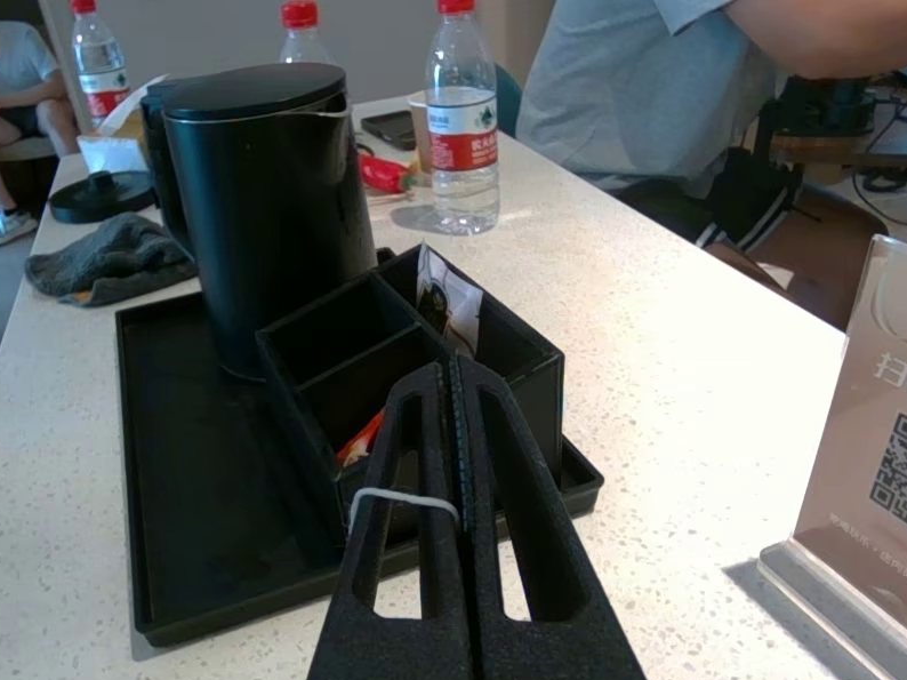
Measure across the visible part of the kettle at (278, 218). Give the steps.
True span ≈ 11.8 cm
Edges: (189, 234), (366, 204)
Apparent span = √((366 − 189)² + (234 − 204)²) = 180 px
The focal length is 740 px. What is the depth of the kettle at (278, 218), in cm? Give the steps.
Distance from the camera = focal length × true span / apparent span = 740 × 11.8 / 180 = 48.5 cm
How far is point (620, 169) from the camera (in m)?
1.10
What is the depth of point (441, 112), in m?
0.65
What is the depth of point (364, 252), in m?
0.50
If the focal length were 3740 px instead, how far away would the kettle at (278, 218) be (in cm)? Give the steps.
Distance from the camera = focal length × true span / apparent span = 3740 × 11.8 / 180 = 245.2 cm
